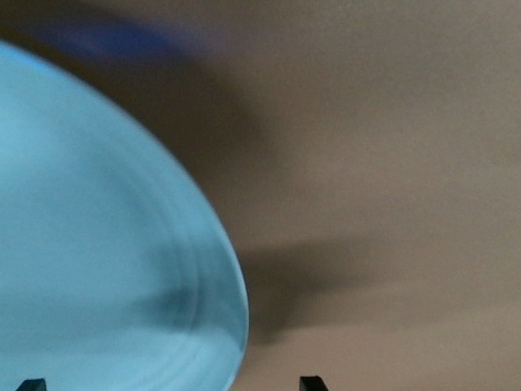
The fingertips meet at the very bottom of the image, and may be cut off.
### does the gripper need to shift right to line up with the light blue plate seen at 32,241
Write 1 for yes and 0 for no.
0

